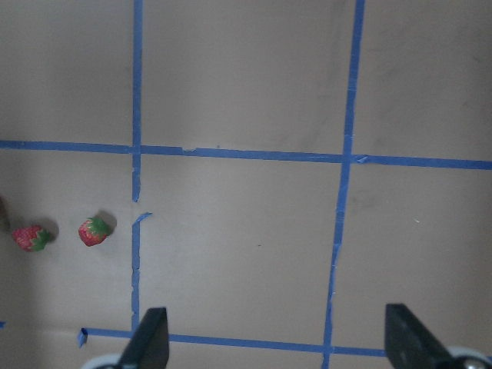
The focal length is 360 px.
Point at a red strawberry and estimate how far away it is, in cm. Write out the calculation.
Pixel: (94, 231)
Opposite edges: (83, 241), (103, 221)
Apparent size = sqrt((103 - 83)^2 + (241 - 221)^2) = 28 px
Real size: about 3.1 cm
Distance = focal length * real size / apparent size = 360 * 3.1 / 28 = 39.9 cm
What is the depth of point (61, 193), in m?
0.434
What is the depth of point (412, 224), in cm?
41.7
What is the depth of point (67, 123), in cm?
41.8
